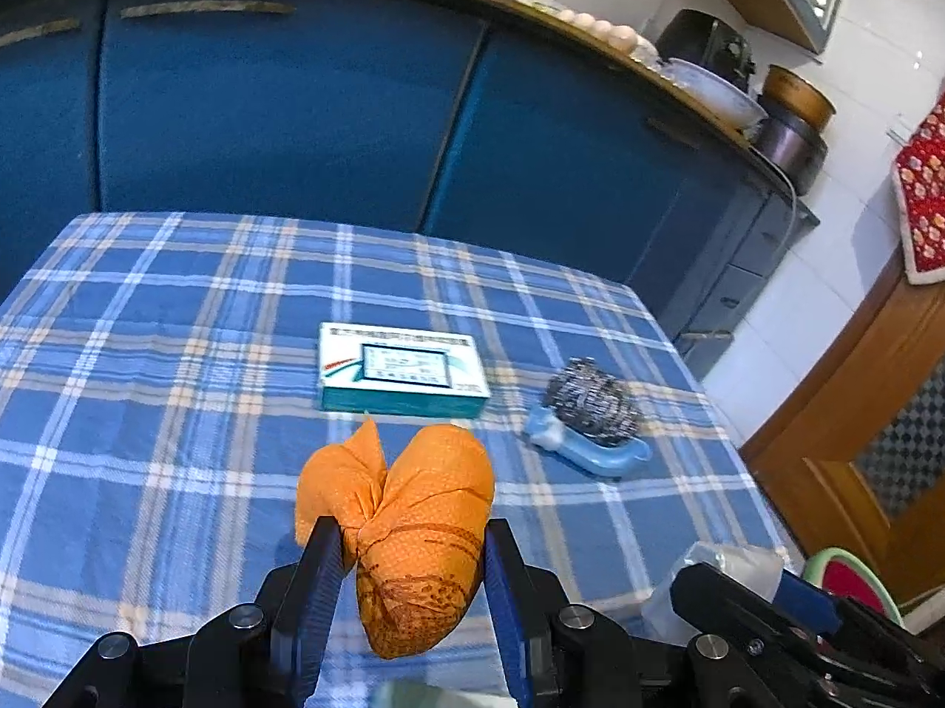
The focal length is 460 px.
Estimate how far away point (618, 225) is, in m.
0.666
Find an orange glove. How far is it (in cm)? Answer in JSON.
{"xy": [412, 525], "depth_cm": 10.7}
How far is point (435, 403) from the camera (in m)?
0.242
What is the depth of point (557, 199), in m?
0.581
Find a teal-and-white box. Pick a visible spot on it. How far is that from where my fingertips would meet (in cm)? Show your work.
Where the fingertips would meet: at (416, 529), depth ≈ 13.1 cm
Teal-and-white box: at (371, 368), depth ≈ 23.5 cm
Ahead = object depth - fingertip depth = 23.5 - 13.1 = 10.4 cm
Right of the fingertips ≈ -2.3 cm
Down from the fingertips ≈ -5.7 cm
Total distance = sqrt(ahead^2 + right^2 + down^2) = sqrt(10.4^2 + (-2.3)^2 + (-5.7)^2) = 12.1 cm
